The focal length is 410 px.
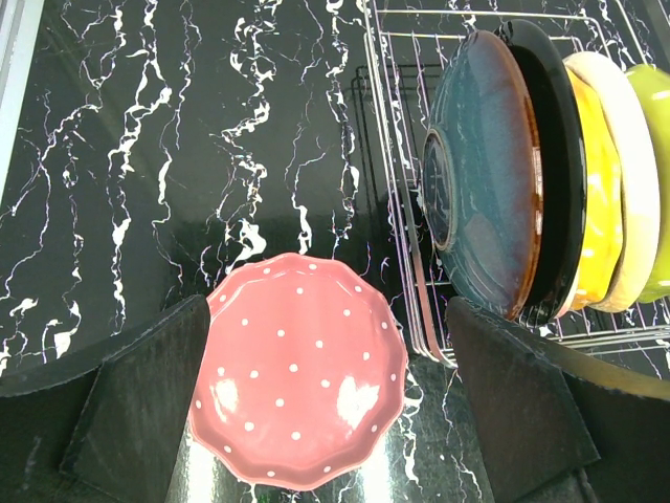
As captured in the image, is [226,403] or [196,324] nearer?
[196,324]

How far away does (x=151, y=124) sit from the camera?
43.0cm

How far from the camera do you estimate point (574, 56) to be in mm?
295

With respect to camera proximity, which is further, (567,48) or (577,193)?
(567,48)

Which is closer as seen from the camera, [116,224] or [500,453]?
[500,453]

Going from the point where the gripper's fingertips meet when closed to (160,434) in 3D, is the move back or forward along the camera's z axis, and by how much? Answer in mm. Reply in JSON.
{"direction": "back", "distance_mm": 44}

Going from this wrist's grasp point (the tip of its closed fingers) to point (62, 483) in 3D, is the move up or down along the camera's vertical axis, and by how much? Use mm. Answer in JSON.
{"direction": "down", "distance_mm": 20}

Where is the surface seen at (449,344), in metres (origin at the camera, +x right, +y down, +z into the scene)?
(0.109, 0.086, 0.394)

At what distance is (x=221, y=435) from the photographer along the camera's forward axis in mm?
337

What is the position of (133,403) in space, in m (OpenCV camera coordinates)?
(-0.046, 0.033, 0.091)

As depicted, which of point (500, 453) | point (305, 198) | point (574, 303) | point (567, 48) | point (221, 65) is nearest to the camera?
point (500, 453)

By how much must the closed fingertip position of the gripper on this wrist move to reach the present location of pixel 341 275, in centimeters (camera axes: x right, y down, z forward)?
(0.7, -0.1, 23.6)

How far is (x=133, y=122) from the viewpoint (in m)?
0.428

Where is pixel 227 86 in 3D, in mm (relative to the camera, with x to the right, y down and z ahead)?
(-122, -189, 455)

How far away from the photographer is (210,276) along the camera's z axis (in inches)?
15.29

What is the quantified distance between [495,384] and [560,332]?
0.357 metres

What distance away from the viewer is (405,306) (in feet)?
1.323

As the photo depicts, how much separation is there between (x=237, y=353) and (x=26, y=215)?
9.57 inches

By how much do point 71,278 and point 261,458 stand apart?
0.236 meters

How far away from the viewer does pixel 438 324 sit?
0.401 m

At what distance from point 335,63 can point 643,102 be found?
320 millimetres

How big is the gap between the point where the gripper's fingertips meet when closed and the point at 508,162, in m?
0.138

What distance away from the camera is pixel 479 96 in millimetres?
238

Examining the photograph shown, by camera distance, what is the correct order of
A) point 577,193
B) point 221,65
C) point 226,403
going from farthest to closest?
point 221,65 → point 226,403 → point 577,193

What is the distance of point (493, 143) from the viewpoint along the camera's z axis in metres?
0.229

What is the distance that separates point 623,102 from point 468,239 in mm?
124

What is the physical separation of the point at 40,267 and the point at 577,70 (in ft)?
1.540
